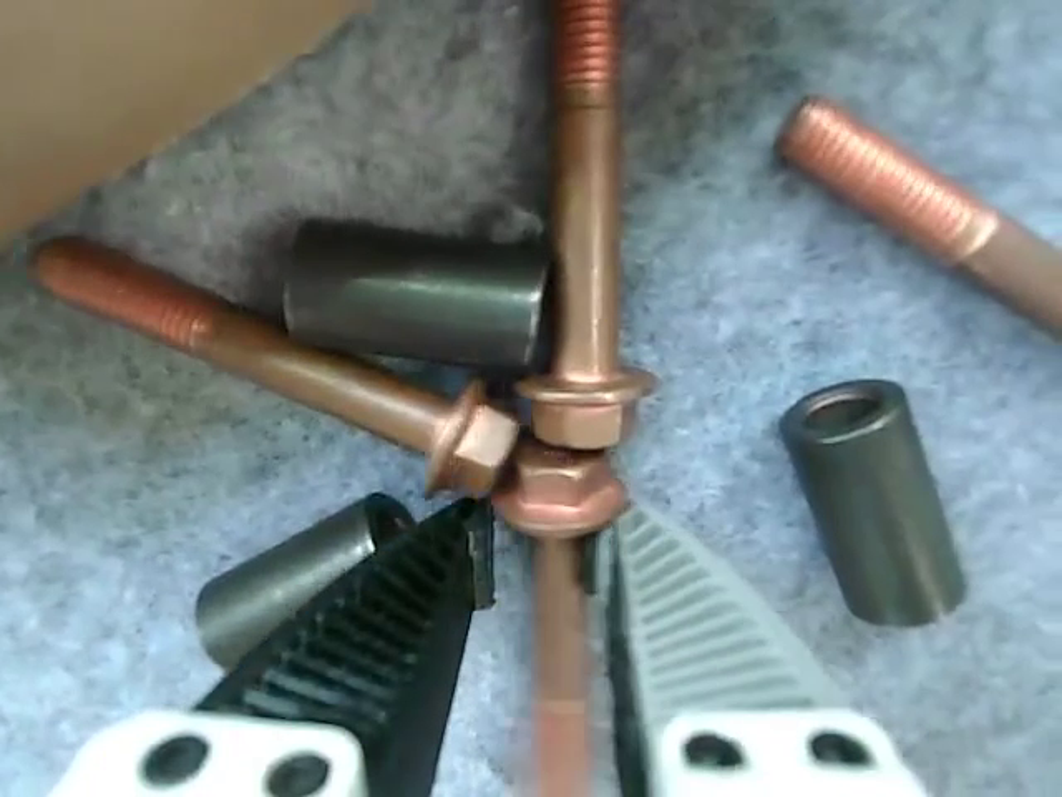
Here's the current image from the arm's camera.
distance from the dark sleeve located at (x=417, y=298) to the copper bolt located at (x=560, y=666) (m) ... 0.062
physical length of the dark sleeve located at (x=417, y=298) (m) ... 0.032
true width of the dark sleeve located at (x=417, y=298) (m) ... 0.016
